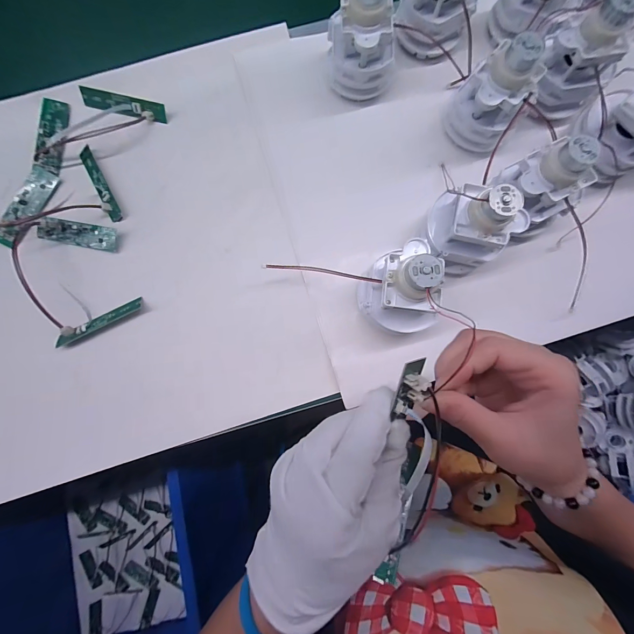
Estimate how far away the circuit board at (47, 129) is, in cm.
30.1
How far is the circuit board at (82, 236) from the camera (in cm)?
29.0
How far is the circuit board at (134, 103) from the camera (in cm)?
30.3
